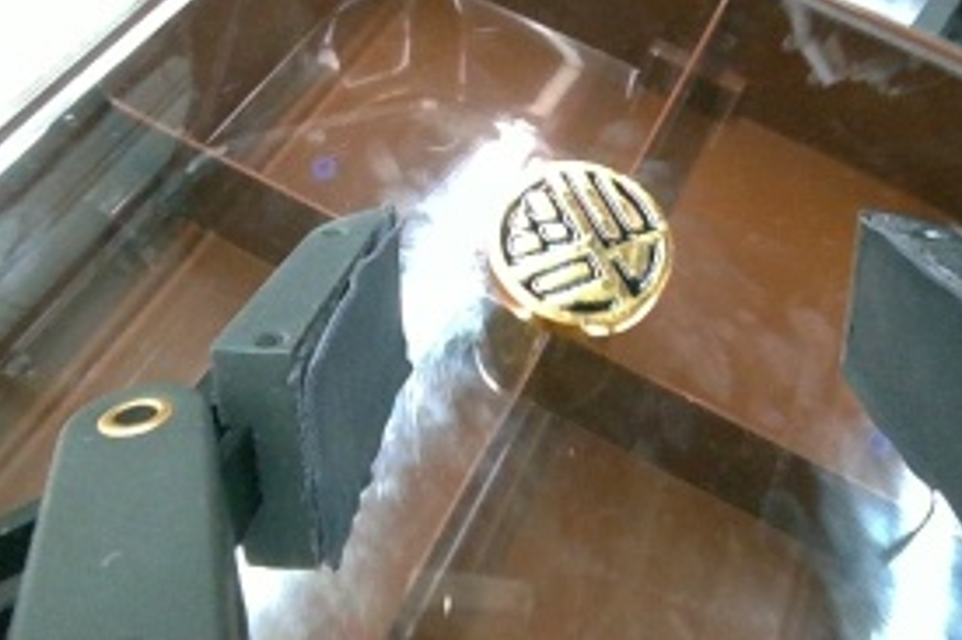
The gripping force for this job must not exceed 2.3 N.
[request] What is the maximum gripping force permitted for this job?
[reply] The maximum permitted gripping force is 2.3 N.
[request] Let me know whether the gold knob at (x=582, y=243) exceeds 7 cm in width. (Y/N)
[reply] N
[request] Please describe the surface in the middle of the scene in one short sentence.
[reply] The surface is transparent and glossy, with brown showing through from beneath.
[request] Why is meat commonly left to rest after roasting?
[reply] Resting helps the meat retain its juices when it is carved.
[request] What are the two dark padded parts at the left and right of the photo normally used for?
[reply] Grasping and holding objects
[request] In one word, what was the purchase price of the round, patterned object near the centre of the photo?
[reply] Unknown
